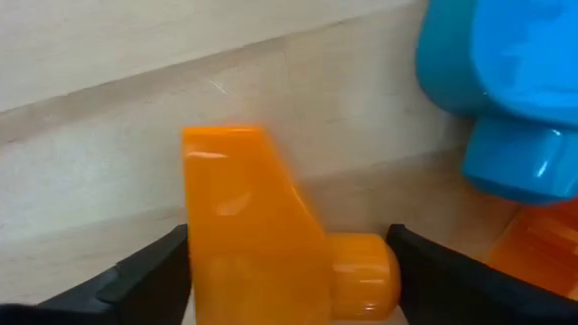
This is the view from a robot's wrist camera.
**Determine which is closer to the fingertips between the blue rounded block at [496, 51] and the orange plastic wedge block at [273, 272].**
the orange plastic wedge block

